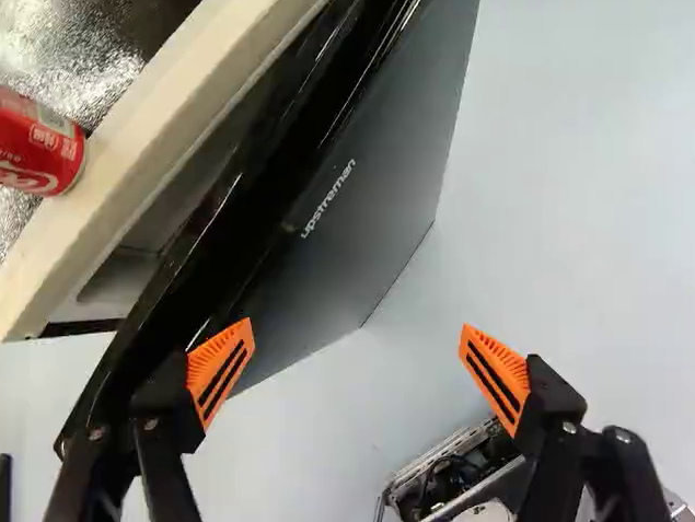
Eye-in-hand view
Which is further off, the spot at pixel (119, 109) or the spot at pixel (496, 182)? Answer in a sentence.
Between the spot at pixel (496, 182) and the spot at pixel (119, 109), the one that lies farther from the camera is the spot at pixel (496, 182).
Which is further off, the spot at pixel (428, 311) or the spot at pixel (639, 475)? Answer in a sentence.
Between the spot at pixel (639, 475) and the spot at pixel (428, 311), the one that lies farther from the camera is the spot at pixel (428, 311).
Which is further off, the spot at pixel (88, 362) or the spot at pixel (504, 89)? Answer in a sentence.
Between the spot at pixel (504, 89) and the spot at pixel (88, 362), the one that lies farther from the camera is the spot at pixel (88, 362).
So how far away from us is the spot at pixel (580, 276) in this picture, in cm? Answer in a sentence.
The photo places the spot at pixel (580, 276) at a depth of 75.7 cm.
